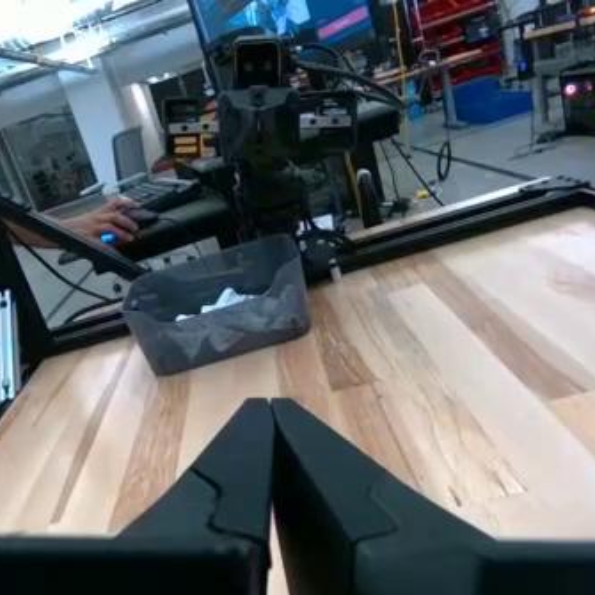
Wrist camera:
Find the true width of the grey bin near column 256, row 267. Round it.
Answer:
7 inches
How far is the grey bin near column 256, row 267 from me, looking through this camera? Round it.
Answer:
27 inches
